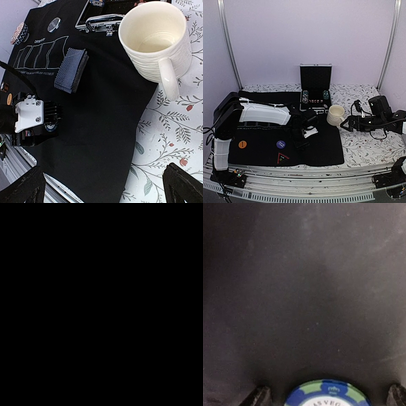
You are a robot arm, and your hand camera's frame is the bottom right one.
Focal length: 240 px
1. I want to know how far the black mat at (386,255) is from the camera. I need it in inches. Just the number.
2.6
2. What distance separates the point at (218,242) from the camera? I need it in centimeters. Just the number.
7.2
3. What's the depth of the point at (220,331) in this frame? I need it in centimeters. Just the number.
8.7
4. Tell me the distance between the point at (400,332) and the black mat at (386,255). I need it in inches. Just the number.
1.1
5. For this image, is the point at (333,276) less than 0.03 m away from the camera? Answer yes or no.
No
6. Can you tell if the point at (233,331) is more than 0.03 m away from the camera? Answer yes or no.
Yes
